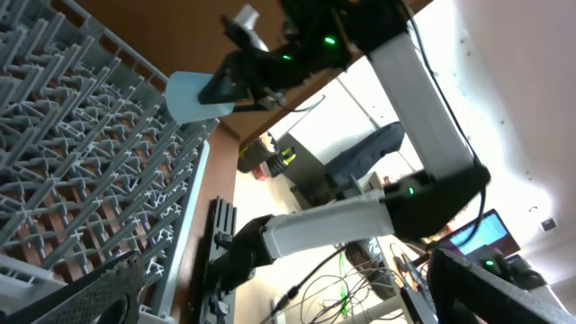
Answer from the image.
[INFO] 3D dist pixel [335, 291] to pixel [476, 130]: 214.6cm
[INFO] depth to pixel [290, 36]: 39.9cm
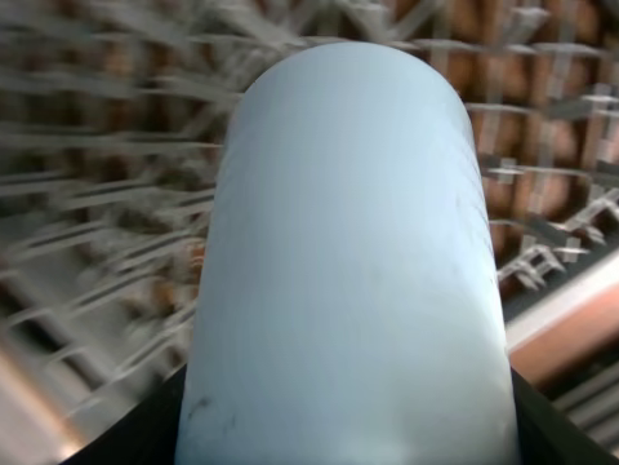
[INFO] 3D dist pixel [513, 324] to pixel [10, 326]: 35.4cm
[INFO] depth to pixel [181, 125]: 33.3cm
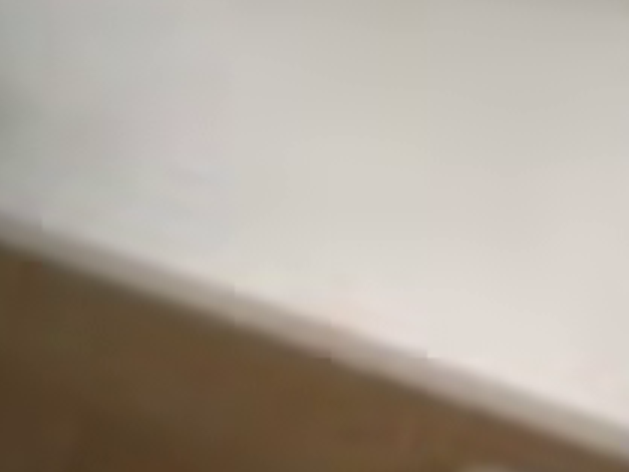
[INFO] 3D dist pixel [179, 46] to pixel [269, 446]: 32.2cm
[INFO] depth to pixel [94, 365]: 81.1cm
